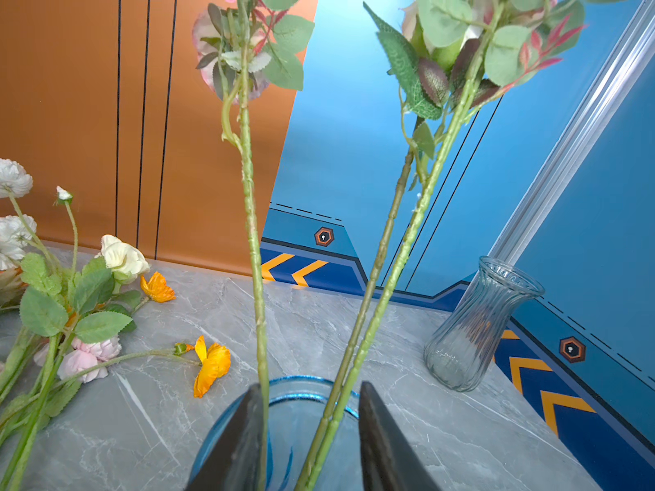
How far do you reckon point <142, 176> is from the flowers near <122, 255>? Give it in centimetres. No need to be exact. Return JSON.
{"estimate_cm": 16}

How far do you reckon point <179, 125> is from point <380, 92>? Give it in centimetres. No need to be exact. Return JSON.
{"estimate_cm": 36}

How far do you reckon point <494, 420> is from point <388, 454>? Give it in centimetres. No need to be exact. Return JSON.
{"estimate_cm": 55}

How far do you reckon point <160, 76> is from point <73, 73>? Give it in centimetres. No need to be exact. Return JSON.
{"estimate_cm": 13}

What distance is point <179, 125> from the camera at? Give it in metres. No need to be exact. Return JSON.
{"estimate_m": 0.46}

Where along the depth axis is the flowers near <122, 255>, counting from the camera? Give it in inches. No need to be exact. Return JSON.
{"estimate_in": 15}

